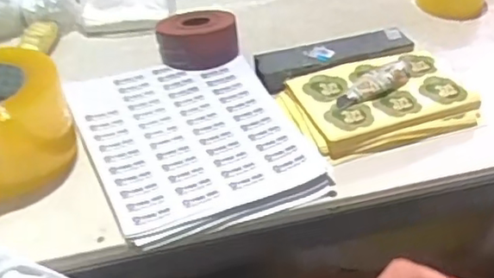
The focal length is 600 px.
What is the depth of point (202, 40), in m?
0.742
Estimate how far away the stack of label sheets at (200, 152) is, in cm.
65.9
